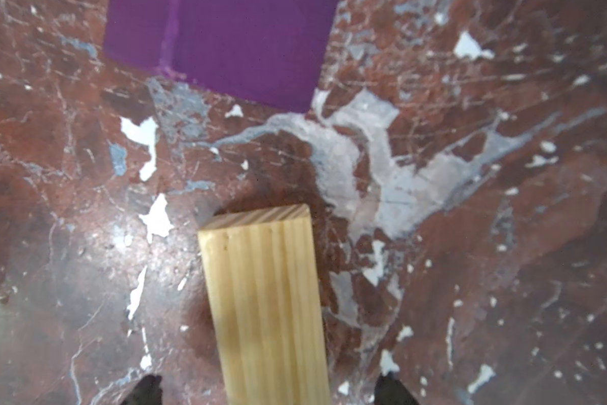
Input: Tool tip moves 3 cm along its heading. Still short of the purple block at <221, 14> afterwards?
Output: No
